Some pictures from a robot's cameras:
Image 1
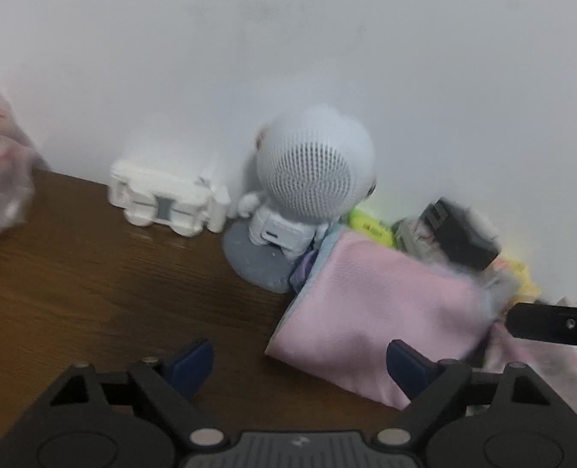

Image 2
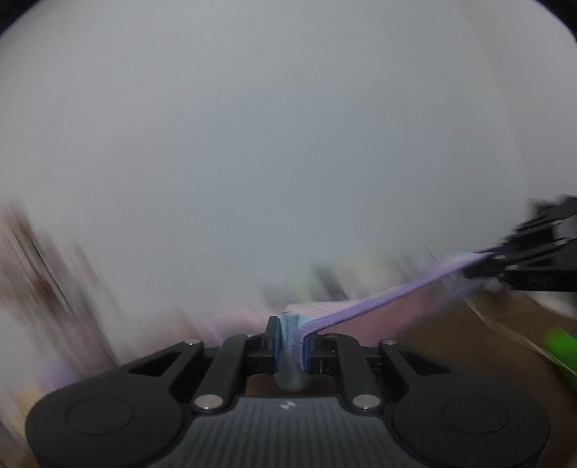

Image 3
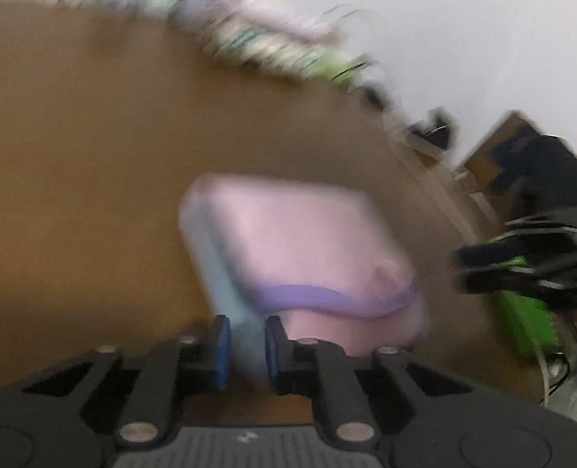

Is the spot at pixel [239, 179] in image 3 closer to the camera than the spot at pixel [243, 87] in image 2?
yes
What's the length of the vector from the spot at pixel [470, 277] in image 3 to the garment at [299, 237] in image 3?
around 0.136 m
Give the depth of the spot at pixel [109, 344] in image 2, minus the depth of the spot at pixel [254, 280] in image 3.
0.569 m
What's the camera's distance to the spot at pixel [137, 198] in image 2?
around 0.687 m
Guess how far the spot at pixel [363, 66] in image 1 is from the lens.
around 0.211 m
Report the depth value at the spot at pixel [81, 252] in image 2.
around 0.681 m
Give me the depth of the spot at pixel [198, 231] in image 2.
around 0.740 m
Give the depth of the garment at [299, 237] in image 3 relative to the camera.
around 0.212 m
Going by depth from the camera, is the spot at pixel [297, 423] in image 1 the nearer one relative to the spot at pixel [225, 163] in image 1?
yes
